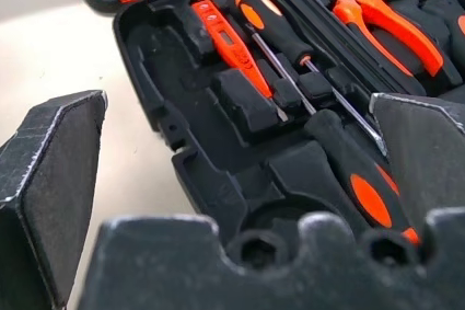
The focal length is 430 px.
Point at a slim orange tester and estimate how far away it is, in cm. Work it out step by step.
Location: (228, 45)
Edges: (221, 58), (244, 42)
Size in pixels = sqrt((244 - 221)^2 + (58 - 42)^2) = 28 px
Actual size: about 2.0 cm
Depth = focal length * actual size / size in pixels = 430 * 2.0 / 28 = 30.7 cm
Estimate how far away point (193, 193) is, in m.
0.217
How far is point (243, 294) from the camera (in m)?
0.045
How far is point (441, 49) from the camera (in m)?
0.299
